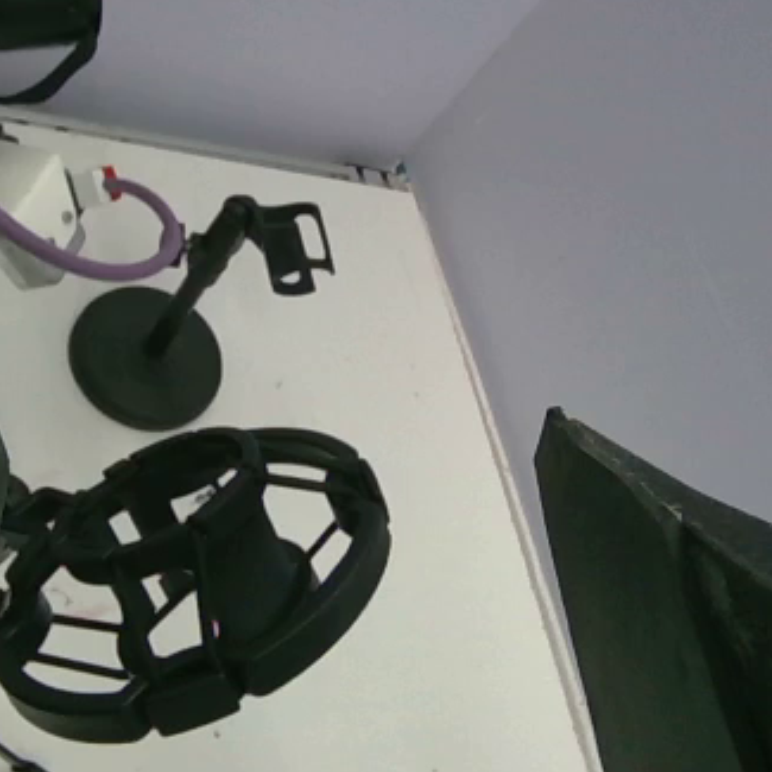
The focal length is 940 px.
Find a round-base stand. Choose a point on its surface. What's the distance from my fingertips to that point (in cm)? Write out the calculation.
Where the fingertips would meet: pixel (269, 444), depth ≈ 14.9 cm
Round-base stand: pixel (150, 393), depth ≈ 66.5 cm
Ahead = object depth - fingertip depth = 66.5 - 14.9 = 51.6 cm
Right of the fingertips ≈ -10.6 cm
Down from the fingertips ≈ 3.2 cm
Straight-line distance = √(ahead² + right² + down²) = √(51.6² + (-10.6)² + 3.2²) = 52.8 cm
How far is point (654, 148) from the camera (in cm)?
71.2
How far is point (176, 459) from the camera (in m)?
0.238
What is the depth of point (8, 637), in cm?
21.4
